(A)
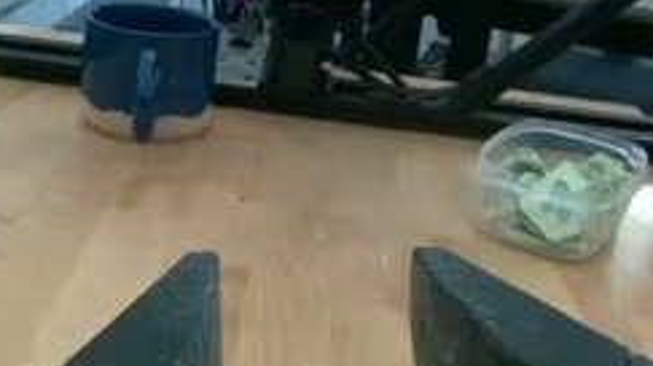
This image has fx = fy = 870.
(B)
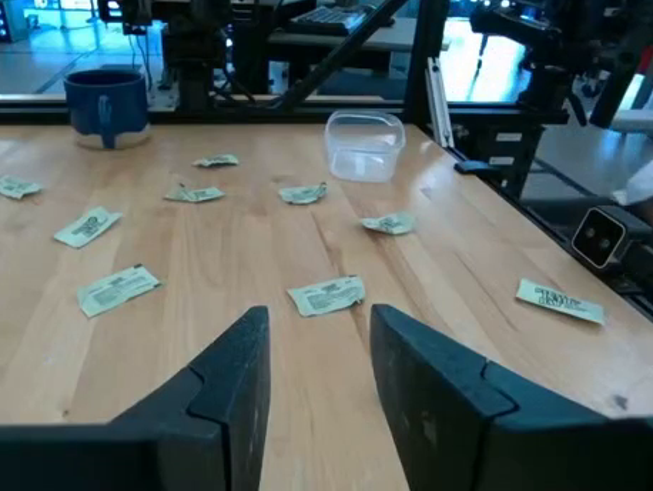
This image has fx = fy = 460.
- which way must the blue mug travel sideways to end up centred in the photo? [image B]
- right
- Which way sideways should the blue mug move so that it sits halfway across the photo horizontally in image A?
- right
